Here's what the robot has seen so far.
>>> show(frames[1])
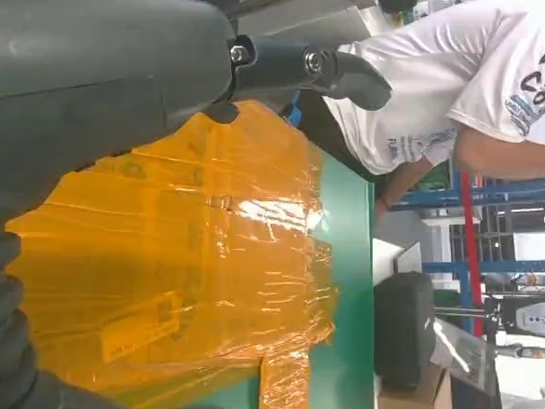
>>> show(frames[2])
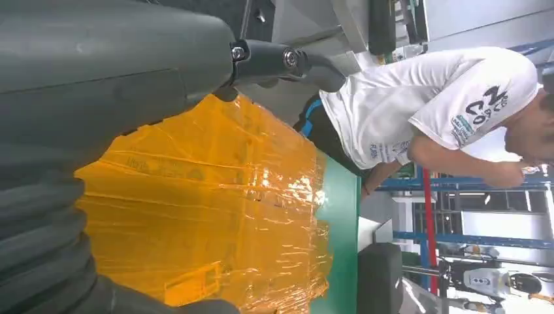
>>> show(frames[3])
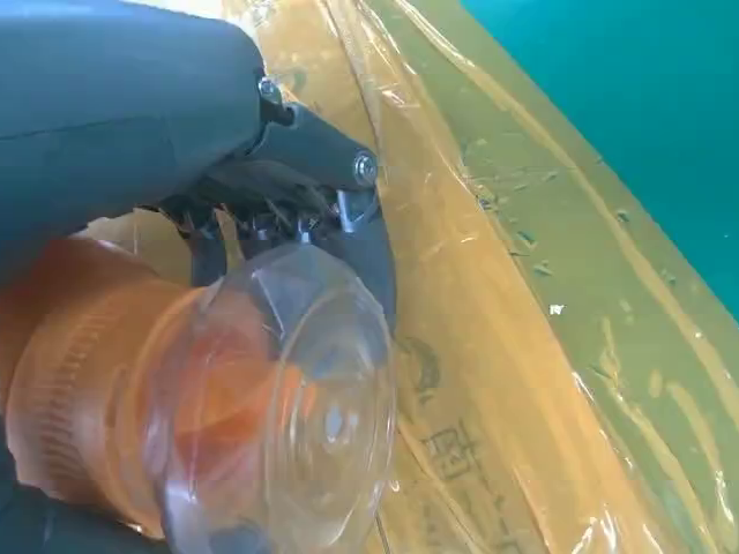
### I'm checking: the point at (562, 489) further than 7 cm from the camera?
yes

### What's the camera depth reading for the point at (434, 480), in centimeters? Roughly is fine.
14 cm

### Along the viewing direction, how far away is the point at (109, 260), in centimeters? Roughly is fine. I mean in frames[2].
23 cm

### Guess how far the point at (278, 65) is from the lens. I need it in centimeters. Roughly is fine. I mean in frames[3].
20 cm

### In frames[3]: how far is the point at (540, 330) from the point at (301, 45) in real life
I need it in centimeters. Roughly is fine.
14 cm

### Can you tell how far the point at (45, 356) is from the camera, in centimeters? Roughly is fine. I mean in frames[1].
25 cm

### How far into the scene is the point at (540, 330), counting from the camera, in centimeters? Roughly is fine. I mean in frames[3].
14 cm

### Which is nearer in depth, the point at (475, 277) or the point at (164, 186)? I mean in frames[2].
the point at (164, 186)

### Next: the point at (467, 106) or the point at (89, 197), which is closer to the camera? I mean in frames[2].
the point at (89, 197)

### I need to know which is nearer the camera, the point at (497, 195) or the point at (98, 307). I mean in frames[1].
the point at (98, 307)

